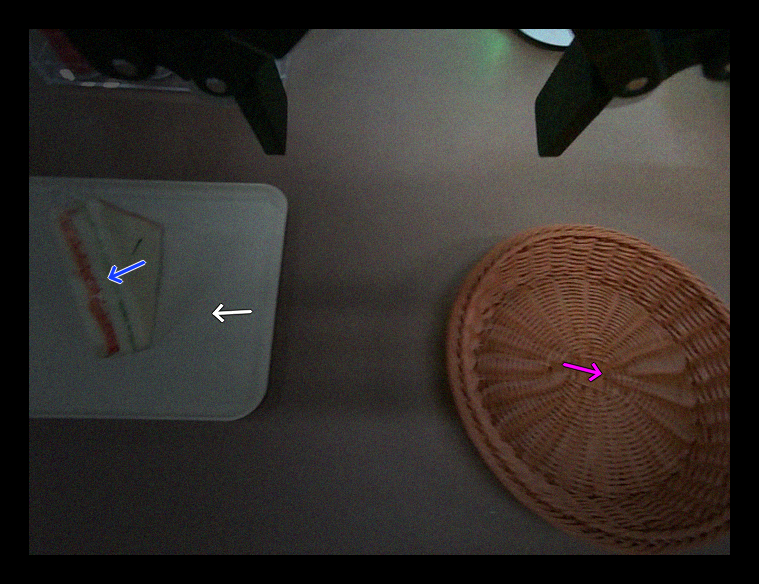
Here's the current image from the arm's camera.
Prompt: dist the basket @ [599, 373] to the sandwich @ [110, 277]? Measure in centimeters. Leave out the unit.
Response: 46.9

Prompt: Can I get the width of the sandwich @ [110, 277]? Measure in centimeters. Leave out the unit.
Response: 9.2

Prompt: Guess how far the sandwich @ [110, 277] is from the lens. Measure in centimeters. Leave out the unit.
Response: 37.8

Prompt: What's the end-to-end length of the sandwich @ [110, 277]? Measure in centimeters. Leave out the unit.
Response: 14.5

